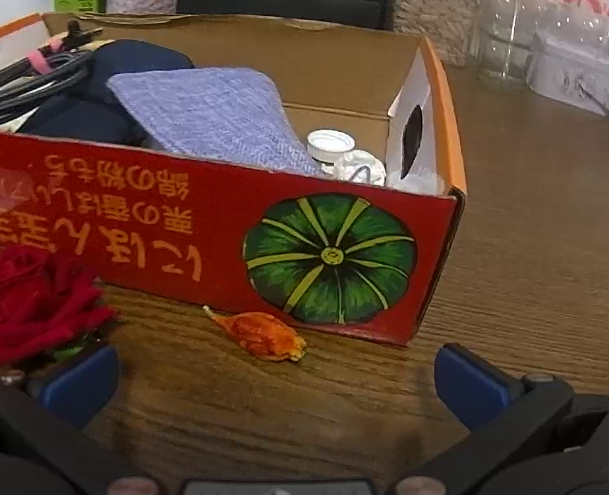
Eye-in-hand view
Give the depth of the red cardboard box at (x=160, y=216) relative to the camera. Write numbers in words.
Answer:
Seventeen centimetres
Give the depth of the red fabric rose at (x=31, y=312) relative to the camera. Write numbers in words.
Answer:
Fifteen centimetres
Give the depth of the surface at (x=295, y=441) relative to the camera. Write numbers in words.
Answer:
Sixteen centimetres
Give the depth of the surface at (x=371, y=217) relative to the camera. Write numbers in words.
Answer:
Sixteen centimetres
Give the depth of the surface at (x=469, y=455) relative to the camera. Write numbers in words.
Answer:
Seven centimetres
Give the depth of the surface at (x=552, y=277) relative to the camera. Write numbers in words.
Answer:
Twenty-four centimetres
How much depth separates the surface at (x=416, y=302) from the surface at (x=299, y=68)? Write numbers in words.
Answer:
Eighteen centimetres
